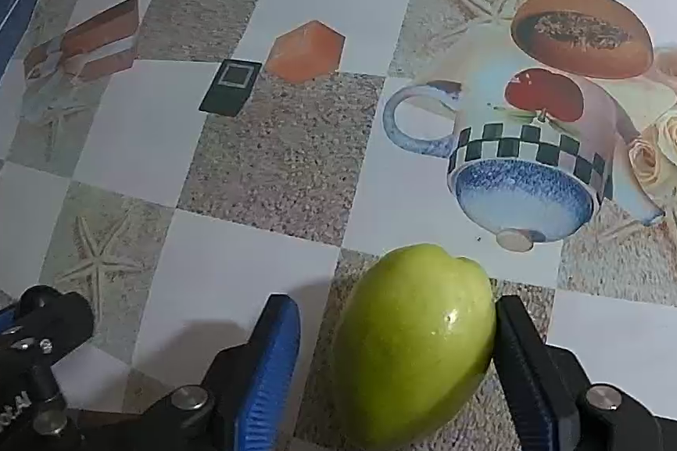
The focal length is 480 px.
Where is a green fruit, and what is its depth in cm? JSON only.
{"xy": [412, 347], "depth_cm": 10.0}
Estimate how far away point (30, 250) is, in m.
0.173
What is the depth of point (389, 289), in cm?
10.7
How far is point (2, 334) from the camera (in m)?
0.101
